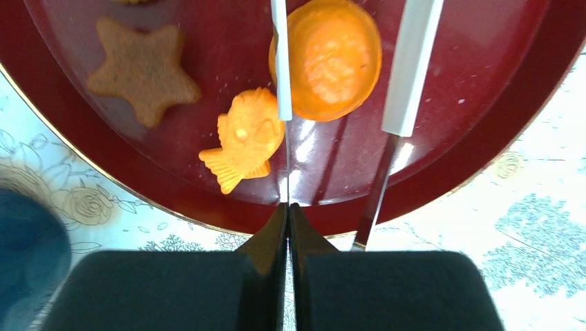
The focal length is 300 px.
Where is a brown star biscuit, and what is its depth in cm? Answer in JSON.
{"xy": [141, 76], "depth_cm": 14.0}
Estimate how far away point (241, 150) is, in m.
0.16
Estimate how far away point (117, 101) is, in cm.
15.9
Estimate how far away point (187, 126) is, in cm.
16.8
